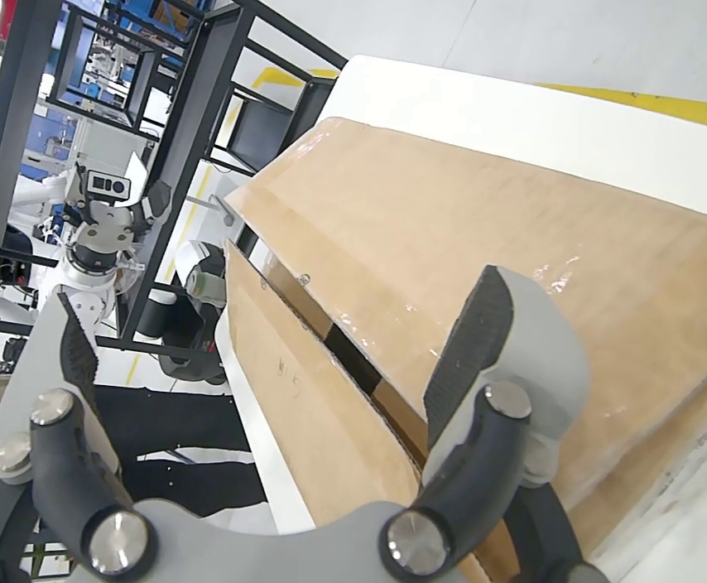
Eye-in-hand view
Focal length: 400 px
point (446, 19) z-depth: 135 centimeters
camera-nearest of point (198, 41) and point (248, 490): Point (198, 41)
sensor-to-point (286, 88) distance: 200 centimeters
